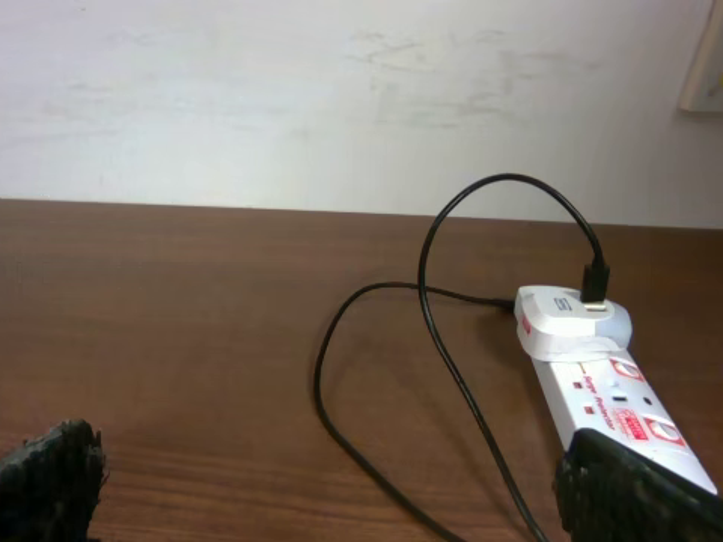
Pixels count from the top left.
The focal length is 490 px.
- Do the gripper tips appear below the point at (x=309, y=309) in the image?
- Yes
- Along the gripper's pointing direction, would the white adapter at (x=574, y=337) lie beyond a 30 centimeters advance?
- No
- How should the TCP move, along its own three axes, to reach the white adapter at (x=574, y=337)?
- Right: 16.1 centimeters, then down: 10.7 centimeters, then forward: 21.0 centimeters
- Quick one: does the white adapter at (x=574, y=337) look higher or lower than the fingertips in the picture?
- Higher
